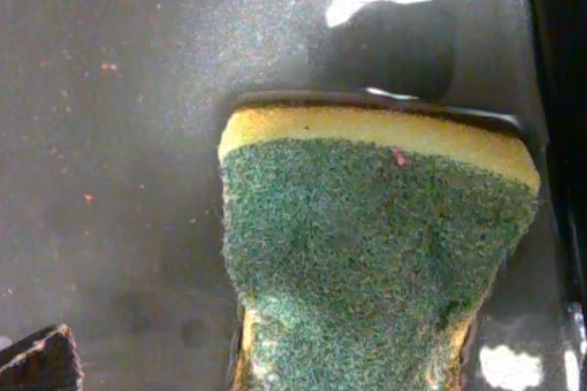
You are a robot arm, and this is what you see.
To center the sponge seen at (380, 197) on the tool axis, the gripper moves 0.4 in to the right and 1.1 in up.
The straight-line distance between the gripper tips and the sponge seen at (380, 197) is 1.2 in.
